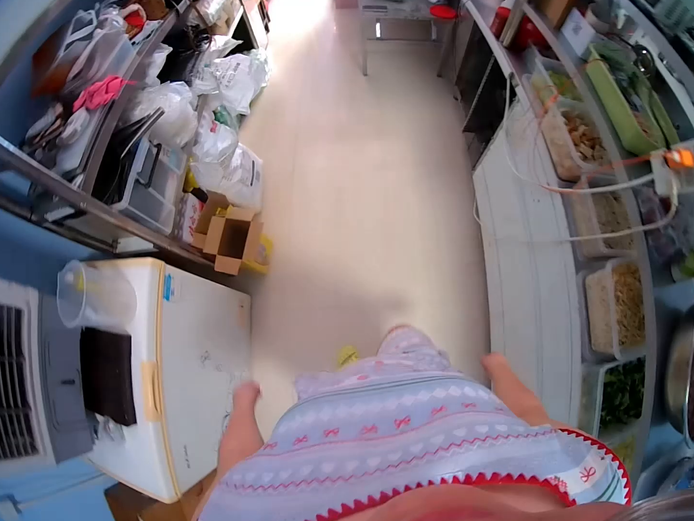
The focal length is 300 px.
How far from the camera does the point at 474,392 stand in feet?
0.931

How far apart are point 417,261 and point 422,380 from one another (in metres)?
1.253

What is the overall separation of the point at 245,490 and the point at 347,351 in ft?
3.870

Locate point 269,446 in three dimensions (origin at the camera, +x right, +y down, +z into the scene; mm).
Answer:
(-85, 196, 261)

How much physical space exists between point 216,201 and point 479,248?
1332 millimetres

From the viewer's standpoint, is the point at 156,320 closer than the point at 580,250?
No

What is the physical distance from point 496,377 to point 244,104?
55.20 inches

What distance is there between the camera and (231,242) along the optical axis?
1220 millimetres

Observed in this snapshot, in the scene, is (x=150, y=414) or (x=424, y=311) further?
(x=424, y=311)

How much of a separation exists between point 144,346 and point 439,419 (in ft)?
2.627

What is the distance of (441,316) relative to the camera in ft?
4.596

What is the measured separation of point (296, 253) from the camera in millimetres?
1687

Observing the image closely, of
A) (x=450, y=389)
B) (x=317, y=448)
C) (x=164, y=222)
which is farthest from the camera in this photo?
(x=164, y=222)

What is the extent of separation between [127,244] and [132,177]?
403 millimetres

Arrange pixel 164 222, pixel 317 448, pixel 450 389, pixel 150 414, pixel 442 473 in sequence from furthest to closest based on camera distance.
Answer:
pixel 164 222, pixel 150 414, pixel 450 389, pixel 317 448, pixel 442 473

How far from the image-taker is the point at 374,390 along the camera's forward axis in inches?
12.58

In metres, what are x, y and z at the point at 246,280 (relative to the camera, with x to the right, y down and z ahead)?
(-0.537, 0.104, 1.520)

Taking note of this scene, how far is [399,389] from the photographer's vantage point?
313mm

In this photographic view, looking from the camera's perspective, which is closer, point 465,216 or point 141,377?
point 141,377

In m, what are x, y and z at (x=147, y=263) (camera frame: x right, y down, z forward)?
(-0.589, 0.008, 0.731)

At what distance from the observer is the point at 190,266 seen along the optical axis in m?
1.223

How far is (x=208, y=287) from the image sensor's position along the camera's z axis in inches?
41.18

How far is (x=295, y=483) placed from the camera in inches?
8.10
